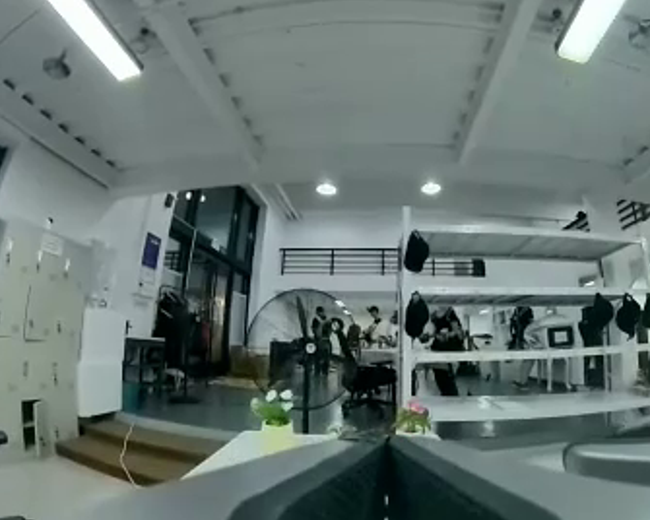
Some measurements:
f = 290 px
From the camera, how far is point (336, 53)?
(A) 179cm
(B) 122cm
A
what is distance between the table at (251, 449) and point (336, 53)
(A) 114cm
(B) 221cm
B
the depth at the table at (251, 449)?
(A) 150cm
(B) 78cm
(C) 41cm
B
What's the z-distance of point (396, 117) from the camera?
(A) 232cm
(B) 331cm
A
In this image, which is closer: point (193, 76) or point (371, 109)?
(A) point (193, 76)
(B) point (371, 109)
A
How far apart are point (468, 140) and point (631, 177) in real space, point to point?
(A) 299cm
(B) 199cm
B
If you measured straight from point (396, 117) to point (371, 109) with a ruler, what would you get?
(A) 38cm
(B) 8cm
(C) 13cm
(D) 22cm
D
